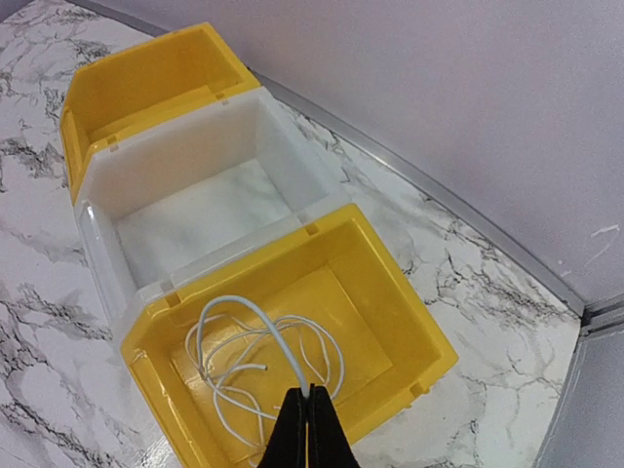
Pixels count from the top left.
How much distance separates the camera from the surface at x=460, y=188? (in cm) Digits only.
32.7
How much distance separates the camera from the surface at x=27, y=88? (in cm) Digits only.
32.8
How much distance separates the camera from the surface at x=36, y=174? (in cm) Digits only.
27.6
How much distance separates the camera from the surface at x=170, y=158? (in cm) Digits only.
24.2
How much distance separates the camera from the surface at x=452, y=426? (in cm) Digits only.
22.7
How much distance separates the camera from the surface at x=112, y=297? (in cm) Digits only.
19.9
